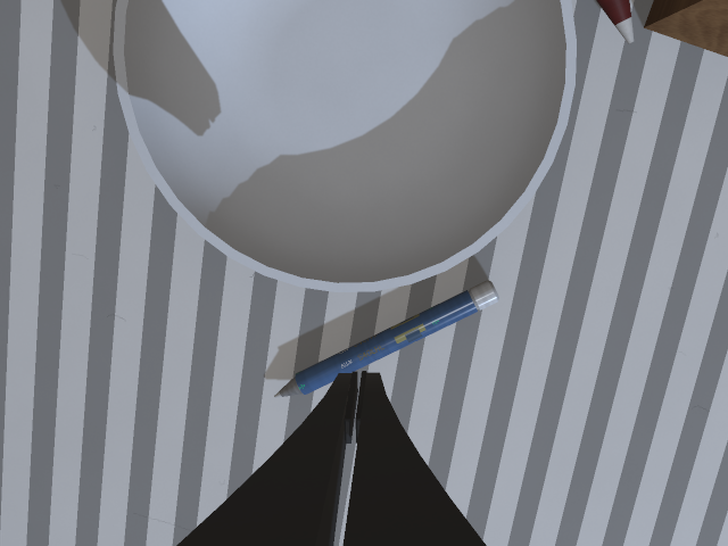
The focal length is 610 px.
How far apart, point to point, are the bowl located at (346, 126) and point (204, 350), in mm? 96 mm
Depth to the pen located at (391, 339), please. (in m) 0.212 m
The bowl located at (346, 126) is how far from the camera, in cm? 20.2 cm
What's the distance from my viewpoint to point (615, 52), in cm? 19.7 cm
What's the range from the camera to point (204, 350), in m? 0.225 m
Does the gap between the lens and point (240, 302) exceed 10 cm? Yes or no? yes
